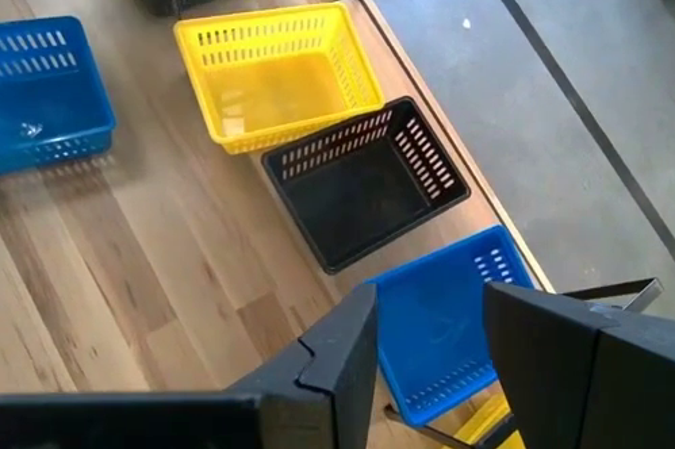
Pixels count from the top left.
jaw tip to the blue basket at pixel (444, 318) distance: 33.1 centimeters
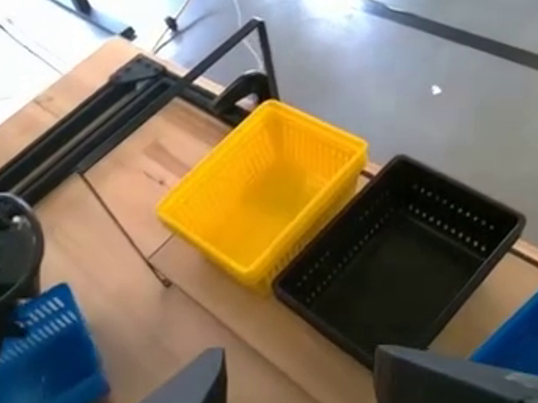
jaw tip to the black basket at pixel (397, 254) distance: 36.9 centimeters
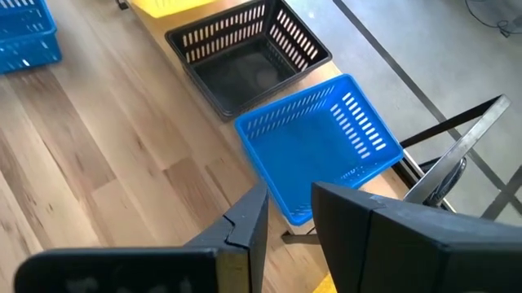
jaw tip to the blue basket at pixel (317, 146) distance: 24.5 centimeters
